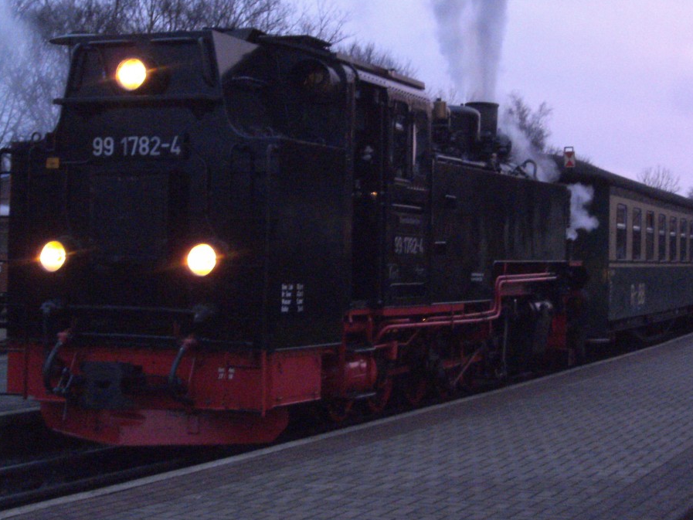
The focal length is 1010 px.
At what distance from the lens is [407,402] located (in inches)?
430

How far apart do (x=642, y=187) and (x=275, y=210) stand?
41.7 feet

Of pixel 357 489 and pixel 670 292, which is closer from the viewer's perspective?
pixel 357 489

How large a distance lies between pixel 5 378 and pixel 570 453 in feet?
22.1

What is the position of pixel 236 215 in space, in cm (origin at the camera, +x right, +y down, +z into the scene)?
(-83, -33, 762)

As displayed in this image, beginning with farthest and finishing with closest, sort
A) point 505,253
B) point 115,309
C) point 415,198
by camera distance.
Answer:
point 505,253 → point 415,198 → point 115,309

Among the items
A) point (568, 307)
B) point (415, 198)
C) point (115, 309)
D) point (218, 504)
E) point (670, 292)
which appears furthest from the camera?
point (670, 292)

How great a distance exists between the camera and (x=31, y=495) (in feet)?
23.0

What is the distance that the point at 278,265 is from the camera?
7619 millimetres

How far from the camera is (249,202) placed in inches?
297

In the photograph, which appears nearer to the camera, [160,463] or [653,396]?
[160,463]

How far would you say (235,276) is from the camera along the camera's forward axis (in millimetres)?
7585

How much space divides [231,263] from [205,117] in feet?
3.83

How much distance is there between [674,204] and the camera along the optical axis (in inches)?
864

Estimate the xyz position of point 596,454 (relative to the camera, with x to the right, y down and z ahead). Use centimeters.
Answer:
(191, 149, 772)

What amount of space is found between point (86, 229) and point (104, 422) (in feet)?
5.02

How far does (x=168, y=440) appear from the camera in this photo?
7762 mm

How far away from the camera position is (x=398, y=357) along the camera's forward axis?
995 cm

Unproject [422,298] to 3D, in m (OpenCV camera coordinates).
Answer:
(0.73, 0.37, 9.68)

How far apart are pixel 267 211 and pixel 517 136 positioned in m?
7.33

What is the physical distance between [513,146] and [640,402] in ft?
14.6

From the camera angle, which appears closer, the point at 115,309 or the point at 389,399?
the point at 115,309

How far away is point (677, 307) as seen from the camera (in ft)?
72.3
